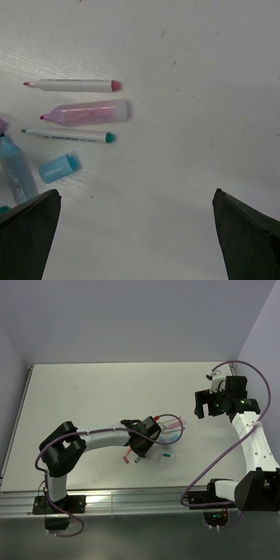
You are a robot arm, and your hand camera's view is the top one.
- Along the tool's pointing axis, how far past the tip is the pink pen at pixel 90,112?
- About 16.4 cm.
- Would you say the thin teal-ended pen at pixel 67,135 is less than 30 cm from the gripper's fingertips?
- Yes.
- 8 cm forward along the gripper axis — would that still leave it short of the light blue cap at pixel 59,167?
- Yes.
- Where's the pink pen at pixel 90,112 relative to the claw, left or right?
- Left.
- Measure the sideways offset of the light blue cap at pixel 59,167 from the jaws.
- Left: 9.7 cm.
